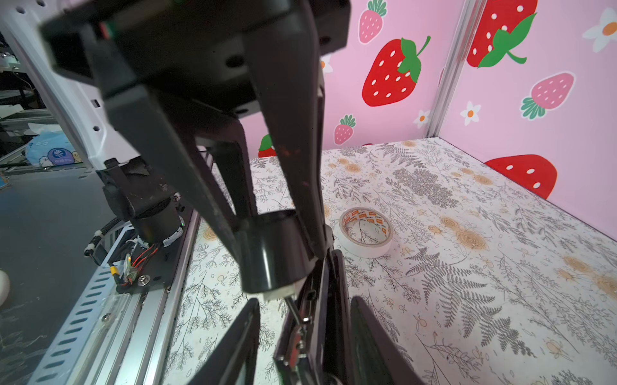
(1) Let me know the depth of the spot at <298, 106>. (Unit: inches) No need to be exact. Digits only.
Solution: 3
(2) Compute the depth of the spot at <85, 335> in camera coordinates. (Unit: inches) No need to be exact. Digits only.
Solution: 10
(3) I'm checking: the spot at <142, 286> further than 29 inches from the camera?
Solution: no
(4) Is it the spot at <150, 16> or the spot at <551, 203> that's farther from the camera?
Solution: spot at <551, 203>
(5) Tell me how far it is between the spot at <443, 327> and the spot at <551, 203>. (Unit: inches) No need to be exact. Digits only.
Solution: 18
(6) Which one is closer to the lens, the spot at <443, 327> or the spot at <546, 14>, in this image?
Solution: spot at <443, 327>
